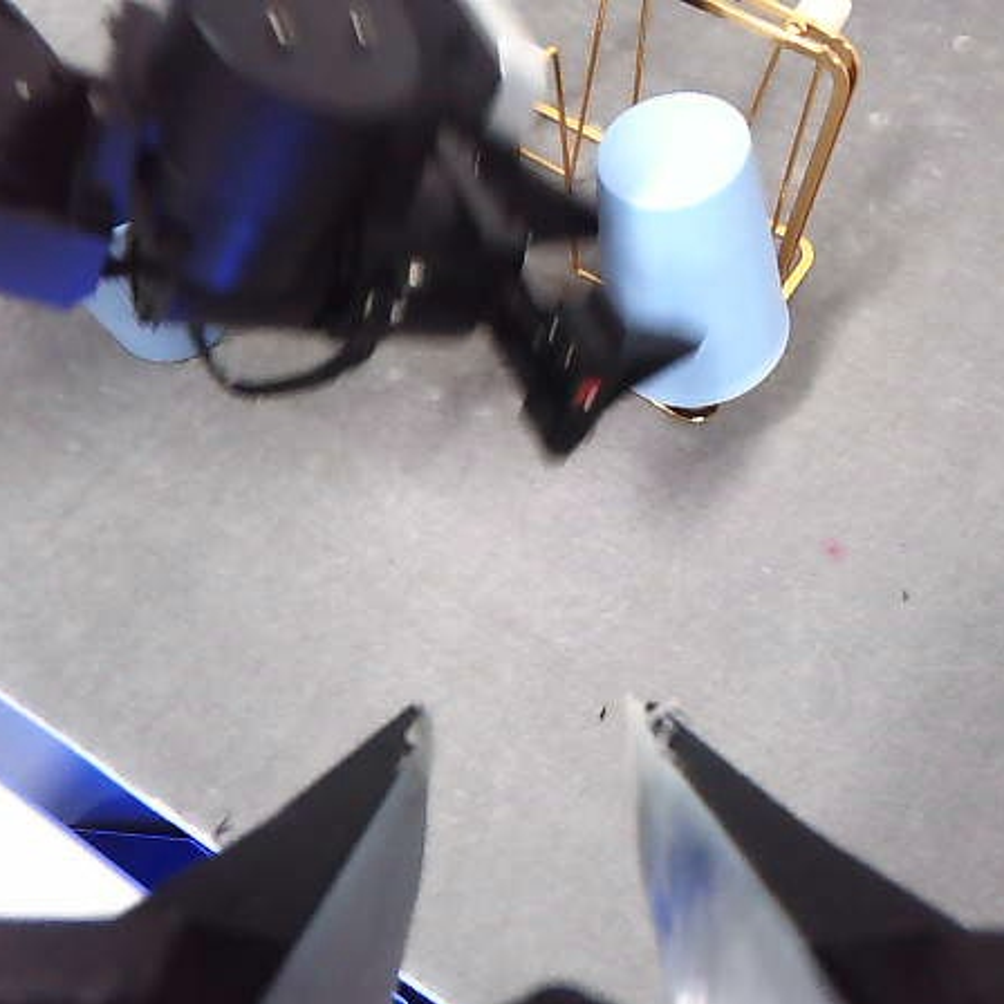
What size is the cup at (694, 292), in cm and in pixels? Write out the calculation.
True size ≈ 13.5 cm
Edges: (657, 96), (716, 409)
Size in pixels = sqrt((716 - 657)^2 + (409 - 96)^2) = 319 px
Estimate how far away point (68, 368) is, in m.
0.490
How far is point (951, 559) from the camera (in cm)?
46.4
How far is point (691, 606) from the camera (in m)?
0.453
